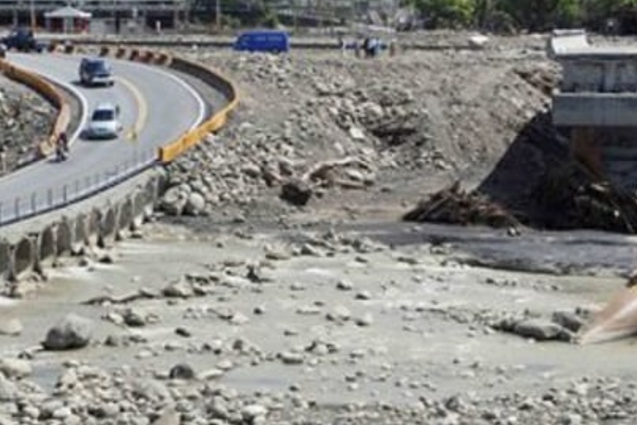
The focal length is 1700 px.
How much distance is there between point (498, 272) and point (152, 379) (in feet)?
65.3

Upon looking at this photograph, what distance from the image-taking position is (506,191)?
71172 mm

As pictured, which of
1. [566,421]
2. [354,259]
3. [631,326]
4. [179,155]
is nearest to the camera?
[566,421]

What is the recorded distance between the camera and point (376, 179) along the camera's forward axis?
70.6 metres

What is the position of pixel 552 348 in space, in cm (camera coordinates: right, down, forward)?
(570, 331, 4159)

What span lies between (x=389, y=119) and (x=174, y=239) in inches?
871

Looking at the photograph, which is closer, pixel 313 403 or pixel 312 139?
pixel 313 403

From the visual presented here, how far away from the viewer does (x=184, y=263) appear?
176 feet

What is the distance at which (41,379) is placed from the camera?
36.6 m

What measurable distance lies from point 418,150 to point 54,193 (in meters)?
23.1

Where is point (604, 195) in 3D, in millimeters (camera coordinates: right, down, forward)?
(10804, -660, 64358)

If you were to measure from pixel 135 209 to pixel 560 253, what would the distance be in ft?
48.2

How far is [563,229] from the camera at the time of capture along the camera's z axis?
6329 cm

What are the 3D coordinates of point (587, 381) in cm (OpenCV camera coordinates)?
(588, 370, 3738)

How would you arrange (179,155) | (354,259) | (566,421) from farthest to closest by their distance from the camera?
(179,155) → (354,259) → (566,421)

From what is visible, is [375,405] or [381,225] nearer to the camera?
[375,405]

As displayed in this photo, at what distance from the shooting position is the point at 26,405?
110ft

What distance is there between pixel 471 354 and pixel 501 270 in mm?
14020

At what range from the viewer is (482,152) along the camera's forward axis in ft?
251

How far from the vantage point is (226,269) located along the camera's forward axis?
5148 cm

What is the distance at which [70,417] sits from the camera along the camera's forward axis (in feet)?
108

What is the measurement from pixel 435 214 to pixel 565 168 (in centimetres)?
652

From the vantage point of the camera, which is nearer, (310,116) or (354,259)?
(354,259)
